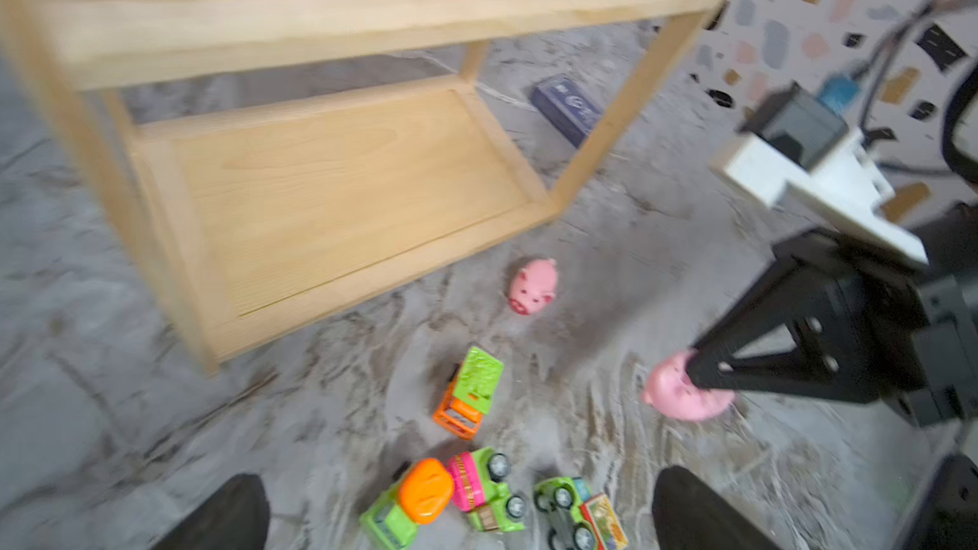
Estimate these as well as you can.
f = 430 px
The TCP must translate sideways to align with the pig at pixel (531, 291), by 57 mm right.
The gap between the jaw tips and the green-and-orange car at pixel (464, 406) is about 180 mm.
